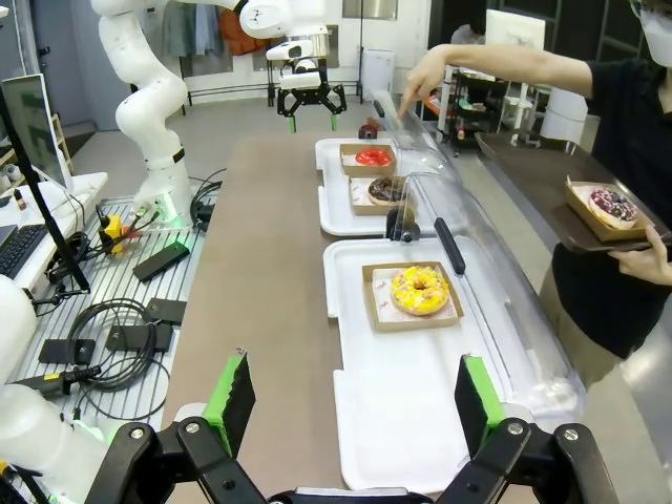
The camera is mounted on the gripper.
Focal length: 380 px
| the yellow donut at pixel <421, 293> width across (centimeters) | 9.3 |
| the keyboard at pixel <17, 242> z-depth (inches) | 32.7 |
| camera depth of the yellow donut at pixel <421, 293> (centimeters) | 59.4 |
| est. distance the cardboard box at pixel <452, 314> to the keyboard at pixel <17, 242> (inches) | 45.5 |
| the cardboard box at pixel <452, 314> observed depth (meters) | 0.584 |
